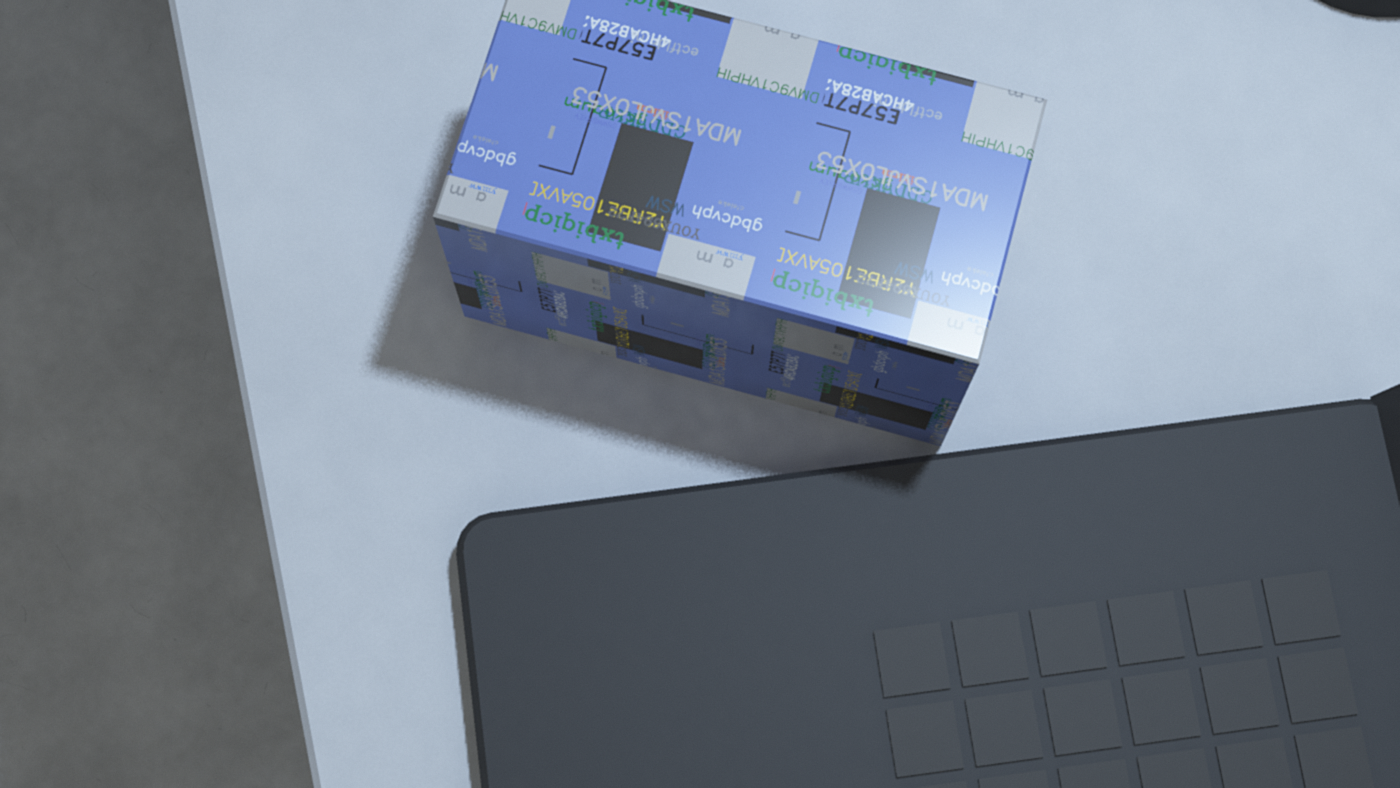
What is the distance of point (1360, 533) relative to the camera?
0.530 m

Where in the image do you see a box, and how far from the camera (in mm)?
[738,206], 485 mm

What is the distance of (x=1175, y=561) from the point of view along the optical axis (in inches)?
20.79

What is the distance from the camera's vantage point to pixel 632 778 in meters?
0.513

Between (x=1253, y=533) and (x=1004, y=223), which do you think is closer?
(x=1004, y=223)

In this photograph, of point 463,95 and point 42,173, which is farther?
point 42,173

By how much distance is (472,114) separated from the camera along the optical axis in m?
0.490

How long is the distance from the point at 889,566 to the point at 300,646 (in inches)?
5.71

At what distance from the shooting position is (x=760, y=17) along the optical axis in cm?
57.9

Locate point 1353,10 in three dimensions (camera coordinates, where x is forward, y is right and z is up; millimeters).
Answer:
(579, 174, 102)

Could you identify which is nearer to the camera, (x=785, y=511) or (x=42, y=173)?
(x=785, y=511)

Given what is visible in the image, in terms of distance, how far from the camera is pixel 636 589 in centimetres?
52.5

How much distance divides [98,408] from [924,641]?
0.836 metres

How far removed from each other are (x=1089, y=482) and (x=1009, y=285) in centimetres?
5.8

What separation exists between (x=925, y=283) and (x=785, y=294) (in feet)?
0.102

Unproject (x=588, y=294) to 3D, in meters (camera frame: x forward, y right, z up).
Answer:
(0.508, -0.026, 0.023)

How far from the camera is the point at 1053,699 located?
51.8 centimetres

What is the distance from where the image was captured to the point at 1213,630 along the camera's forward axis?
52.3cm
